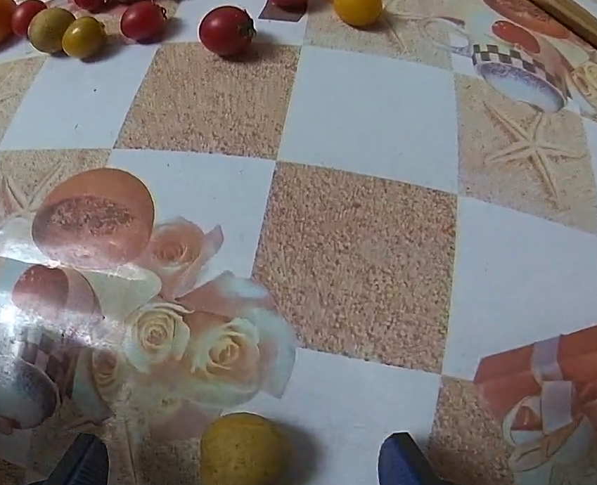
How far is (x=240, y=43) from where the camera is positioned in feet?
0.545

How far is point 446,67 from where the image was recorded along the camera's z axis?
173 millimetres

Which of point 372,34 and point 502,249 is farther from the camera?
point 372,34

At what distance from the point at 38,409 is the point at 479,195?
0.176 meters

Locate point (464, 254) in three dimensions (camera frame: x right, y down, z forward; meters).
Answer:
(0.057, 0.002, 0.141)

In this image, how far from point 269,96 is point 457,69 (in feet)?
0.275

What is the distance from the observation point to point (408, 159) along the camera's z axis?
15.5 centimetres

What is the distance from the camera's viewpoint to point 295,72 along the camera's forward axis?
0.171 metres

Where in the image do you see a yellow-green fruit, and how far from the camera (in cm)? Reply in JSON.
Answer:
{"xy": [242, 460], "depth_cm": 9.8}

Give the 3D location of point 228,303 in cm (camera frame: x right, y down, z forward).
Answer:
(-2.2, 1.9, 13.6)

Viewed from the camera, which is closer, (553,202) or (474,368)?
(474,368)

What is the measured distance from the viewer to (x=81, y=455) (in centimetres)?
8.7

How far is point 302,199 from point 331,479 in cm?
9.2

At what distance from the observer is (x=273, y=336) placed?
131 mm

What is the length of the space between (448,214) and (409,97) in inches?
2.09

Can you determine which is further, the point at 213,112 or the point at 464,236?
the point at 213,112

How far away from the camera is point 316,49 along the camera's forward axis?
0.177 metres

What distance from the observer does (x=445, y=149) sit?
156mm
